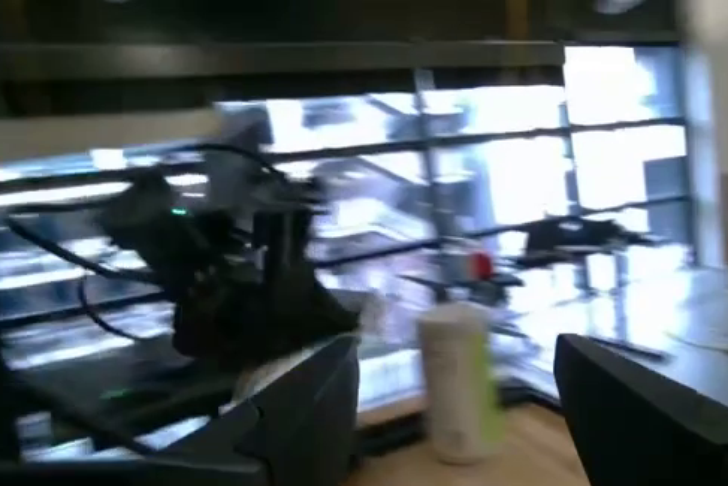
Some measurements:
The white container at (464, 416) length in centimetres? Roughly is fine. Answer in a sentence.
The estimate for the length of the white container at (464, 416) is 22 centimetres.
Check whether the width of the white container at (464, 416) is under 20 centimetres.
yes
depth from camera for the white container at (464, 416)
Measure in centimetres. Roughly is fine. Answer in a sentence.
The white container at (464, 416) appears at a camera distance of 67 centimetres.
